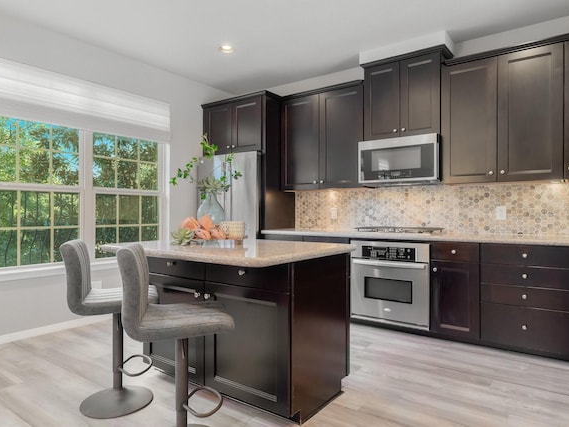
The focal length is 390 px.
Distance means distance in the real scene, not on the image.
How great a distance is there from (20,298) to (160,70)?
2.77 meters

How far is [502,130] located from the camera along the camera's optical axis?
3.26 metres

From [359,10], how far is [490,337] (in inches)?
111

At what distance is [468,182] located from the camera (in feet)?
11.3

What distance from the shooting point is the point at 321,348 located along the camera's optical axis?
7.07 feet

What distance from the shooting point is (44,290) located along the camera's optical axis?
11.8 ft

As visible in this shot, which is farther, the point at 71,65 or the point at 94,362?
the point at 71,65

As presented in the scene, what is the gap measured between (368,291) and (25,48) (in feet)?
12.3

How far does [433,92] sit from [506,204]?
4.00 ft

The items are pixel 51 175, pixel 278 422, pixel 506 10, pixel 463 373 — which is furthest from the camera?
pixel 51 175

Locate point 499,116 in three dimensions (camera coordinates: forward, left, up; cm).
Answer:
(327, -182, 82)

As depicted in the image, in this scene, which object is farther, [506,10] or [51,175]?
[51,175]

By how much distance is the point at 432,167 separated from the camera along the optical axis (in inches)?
138

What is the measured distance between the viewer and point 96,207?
4026 mm

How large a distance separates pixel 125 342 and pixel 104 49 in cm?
287

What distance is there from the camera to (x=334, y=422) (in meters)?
2.01

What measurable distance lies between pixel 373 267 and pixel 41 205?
312 cm

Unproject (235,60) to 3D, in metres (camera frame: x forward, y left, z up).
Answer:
(4.24, 0.53, 1.66)

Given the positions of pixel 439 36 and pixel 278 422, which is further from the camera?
pixel 439 36

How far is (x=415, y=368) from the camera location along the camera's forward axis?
8.86ft

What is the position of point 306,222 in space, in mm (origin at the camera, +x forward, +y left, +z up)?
(4901, -279, -113)

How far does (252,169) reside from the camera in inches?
177

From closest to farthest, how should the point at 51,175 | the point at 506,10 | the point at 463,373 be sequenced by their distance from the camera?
the point at 463,373
the point at 506,10
the point at 51,175
